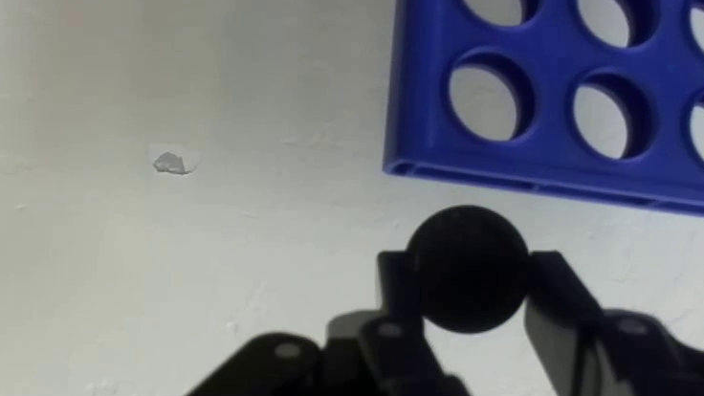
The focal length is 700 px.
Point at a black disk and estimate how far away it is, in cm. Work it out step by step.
Location: (468, 269)
Endpoints: (458, 205), (484, 331)
Apparent size = √((484 - 458)² + (331 - 205)²) = 129 px
True size ≈ 3.1 cm
Distance = focal length × true size / apparent size = 700 × 3.1 / 129 = 16.8 cm
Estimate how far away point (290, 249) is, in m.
0.286
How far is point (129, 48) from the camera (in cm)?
28.0
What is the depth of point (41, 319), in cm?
26.0
